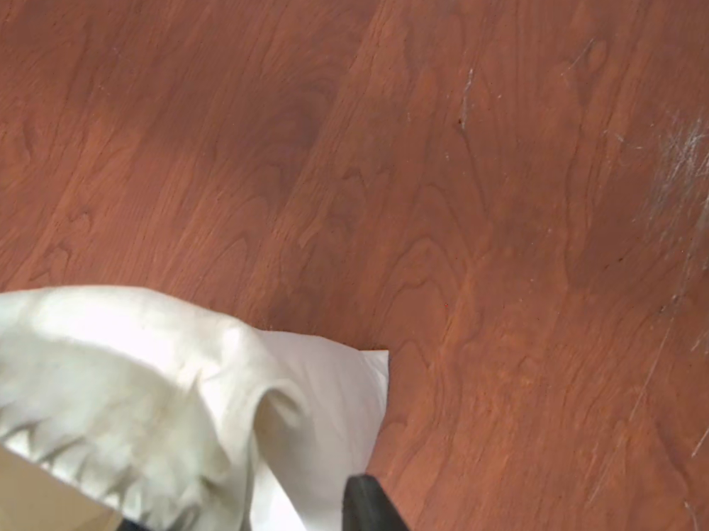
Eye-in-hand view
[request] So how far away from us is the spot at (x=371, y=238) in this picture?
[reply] 15.1 in.
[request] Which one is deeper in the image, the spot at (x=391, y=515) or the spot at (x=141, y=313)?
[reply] The spot at (x=141, y=313).
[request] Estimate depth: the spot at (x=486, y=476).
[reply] 13.9 in.
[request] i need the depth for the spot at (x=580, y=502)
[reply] 13.9 in.
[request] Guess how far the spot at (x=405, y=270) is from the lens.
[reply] 15.0 in.
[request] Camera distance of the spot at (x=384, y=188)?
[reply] 15.5 in.
